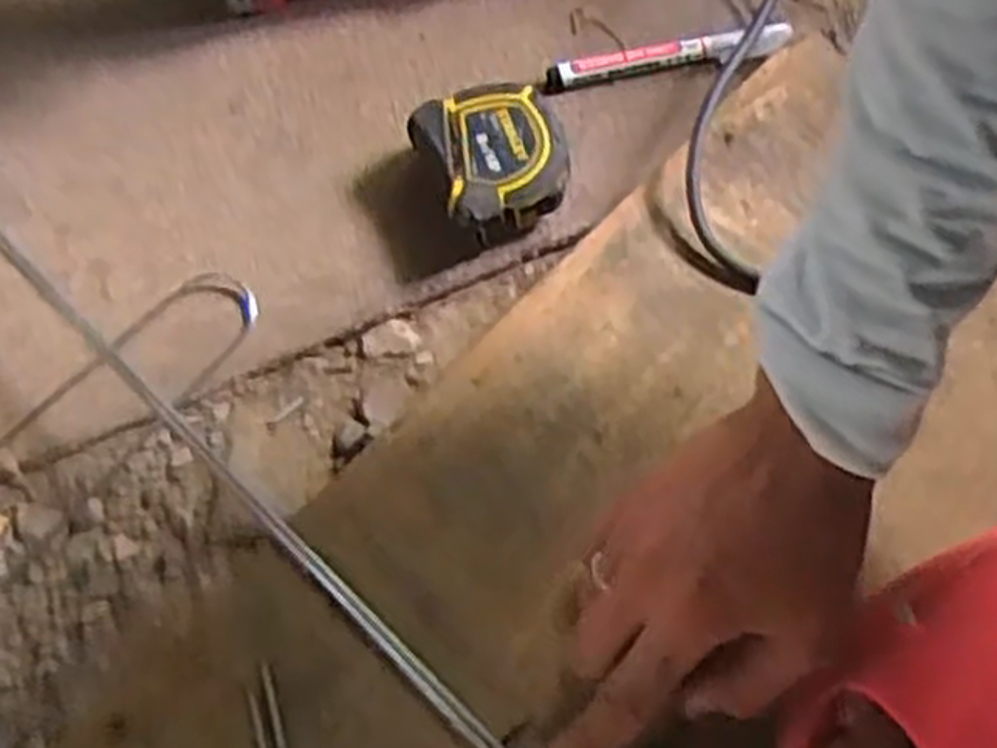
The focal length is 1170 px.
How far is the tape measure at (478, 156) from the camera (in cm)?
58.0
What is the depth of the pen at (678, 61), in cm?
63.4
